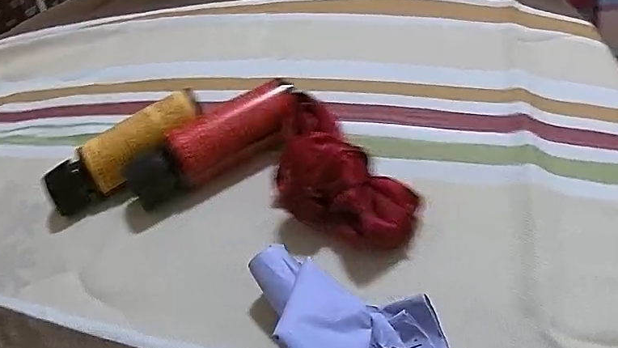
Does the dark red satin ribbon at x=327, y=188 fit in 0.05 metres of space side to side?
Yes.
